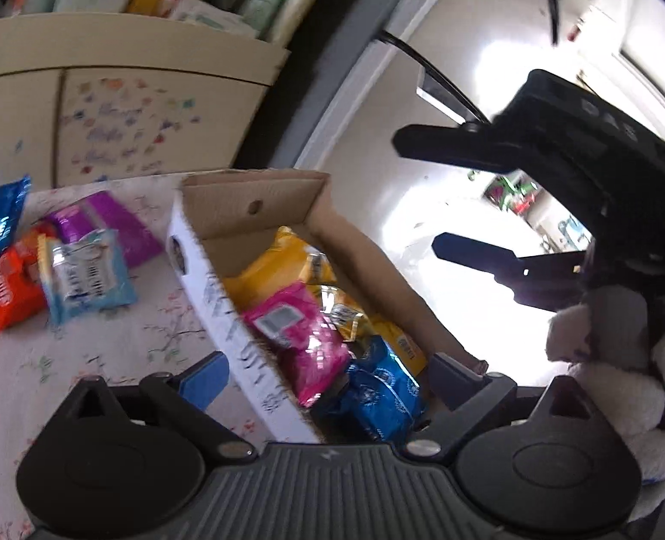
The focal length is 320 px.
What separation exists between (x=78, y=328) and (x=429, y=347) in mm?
341

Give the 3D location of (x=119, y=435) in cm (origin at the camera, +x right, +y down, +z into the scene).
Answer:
(-4.8, 3.7, 5.3)

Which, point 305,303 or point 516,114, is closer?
point 516,114

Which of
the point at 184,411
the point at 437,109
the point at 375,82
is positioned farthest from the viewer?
the point at 437,109

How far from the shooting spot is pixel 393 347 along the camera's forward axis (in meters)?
0.32

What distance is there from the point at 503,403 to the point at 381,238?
0.75 m

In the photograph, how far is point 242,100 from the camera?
365 mm

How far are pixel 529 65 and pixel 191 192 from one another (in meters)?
0.81

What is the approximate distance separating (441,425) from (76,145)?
1.296 feet

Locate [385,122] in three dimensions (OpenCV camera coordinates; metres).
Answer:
(0.077, -0.215, 0.427)

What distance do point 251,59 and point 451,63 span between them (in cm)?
29.3

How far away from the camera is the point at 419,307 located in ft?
1.10

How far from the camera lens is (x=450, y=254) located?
186mm

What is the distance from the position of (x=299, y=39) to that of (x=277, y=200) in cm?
29.7

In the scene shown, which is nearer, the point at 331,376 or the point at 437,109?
the point at 331,376

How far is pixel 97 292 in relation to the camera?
0.20 metres

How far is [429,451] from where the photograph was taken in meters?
0.06

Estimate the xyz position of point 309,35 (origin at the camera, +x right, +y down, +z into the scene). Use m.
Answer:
(-0.035, -0.366, 0.400)

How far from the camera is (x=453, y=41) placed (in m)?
0.35

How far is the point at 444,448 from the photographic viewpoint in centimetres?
5.8

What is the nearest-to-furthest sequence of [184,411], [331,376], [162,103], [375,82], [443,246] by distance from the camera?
[184,411] < [443,246] < [331,376] < [162,103] < [375,82]

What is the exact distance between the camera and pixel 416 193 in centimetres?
72.4

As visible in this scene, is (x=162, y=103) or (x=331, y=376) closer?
(x=331, y=376)
